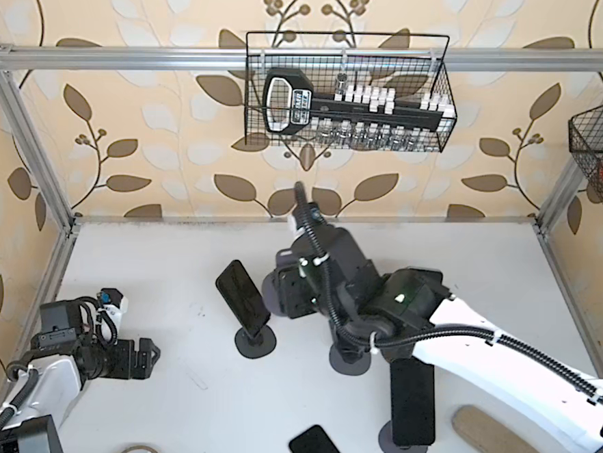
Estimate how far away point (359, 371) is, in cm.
97.3
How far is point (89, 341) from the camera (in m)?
0.778
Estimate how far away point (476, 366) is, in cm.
47.8
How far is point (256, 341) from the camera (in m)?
1.020
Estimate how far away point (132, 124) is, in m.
1.064
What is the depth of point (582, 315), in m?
1.105
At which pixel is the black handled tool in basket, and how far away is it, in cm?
(291, 105), 85.8 cm
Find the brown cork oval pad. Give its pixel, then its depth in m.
(481, 435), 0.854 m
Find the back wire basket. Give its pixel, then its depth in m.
(370, 92), 0.825 m
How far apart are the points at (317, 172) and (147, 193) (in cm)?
40.5
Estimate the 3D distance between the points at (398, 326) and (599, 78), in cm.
80.9
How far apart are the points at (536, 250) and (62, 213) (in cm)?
113.1
